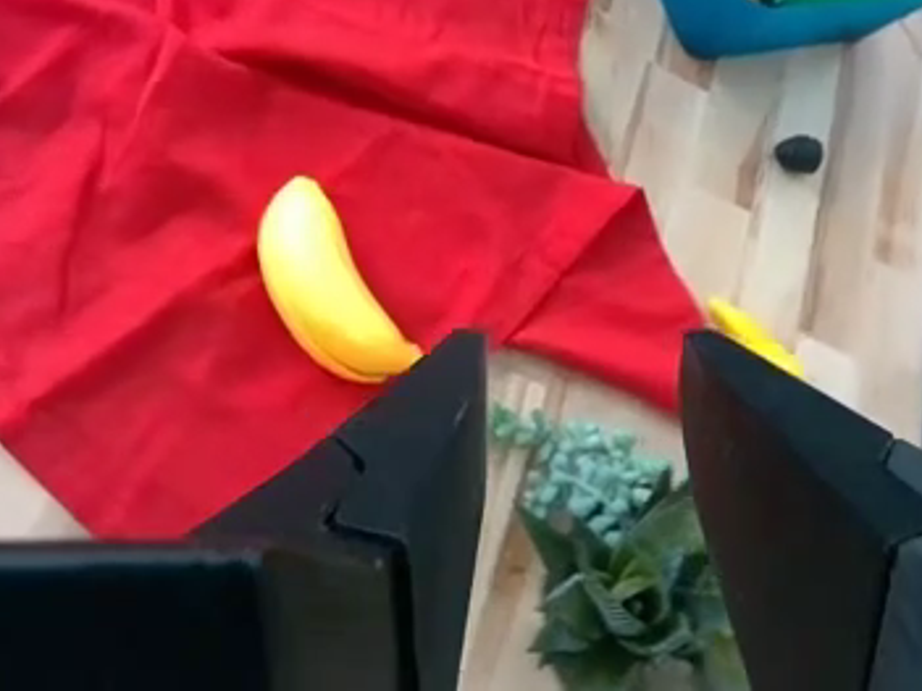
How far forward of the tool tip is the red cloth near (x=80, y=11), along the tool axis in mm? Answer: 278 millimeters.
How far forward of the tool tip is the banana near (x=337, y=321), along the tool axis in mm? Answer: 219 millimeters.
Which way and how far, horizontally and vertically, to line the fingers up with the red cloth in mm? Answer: Left by 201 millimeters, then up by 17 millimeters.
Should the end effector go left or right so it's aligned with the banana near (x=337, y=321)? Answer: Left.
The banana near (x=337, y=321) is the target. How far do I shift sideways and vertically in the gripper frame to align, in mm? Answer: Left by 86 millimeters, then down by 101 millimeters.
